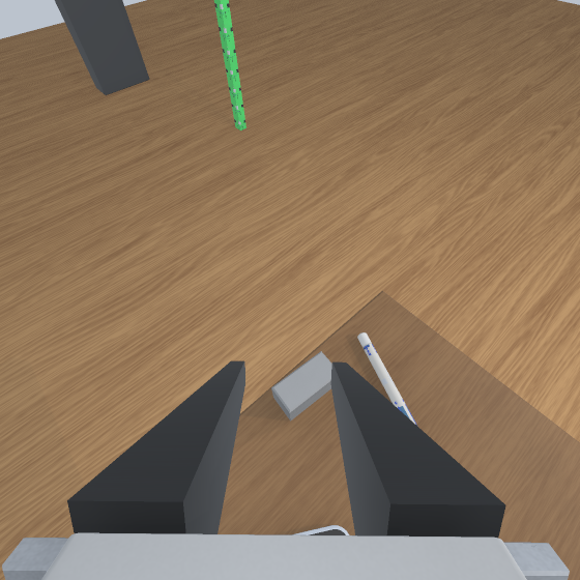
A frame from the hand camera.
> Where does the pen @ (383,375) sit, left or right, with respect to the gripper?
right
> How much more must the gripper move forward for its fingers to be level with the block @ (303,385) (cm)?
8.9 cm
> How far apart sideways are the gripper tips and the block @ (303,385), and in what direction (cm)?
right by 1.1 cm
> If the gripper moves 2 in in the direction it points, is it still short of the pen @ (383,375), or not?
yes
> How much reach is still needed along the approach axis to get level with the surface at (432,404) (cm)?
10.0 cm
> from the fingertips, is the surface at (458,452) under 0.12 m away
no
